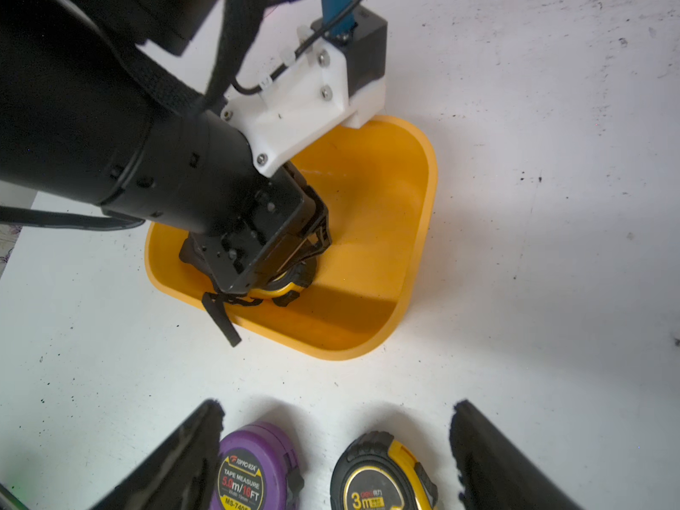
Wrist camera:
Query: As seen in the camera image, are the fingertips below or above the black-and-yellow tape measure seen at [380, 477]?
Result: In the camera image, the fingertips are above the black-and-yellow tape measure seen at [380, 477].
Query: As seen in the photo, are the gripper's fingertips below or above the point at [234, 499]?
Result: The gripper's fingertips appear above the point at [234, 499] in the photo.
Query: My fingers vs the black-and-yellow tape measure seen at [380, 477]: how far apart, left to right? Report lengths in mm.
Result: Maybe 29 millimeters to the right.
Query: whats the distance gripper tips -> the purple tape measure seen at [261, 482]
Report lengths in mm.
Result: The purple tape measure seen at [261, 482] is 152 millimeters away.
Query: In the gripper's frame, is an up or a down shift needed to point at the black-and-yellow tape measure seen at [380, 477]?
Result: In the end effector's frame, the vertical direction toward the black-and-yellow tape measure seen at [380, 477] is down.
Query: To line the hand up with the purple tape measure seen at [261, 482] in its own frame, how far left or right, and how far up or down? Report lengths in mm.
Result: In gripper coordinates, pointing the fingers straight at the purple tape measure seen at [261, 482] calls for a shift of 49 millimeters to the left and 135 millimeters down.
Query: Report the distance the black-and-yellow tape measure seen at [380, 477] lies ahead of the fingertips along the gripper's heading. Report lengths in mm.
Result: 36 millimeters or so.
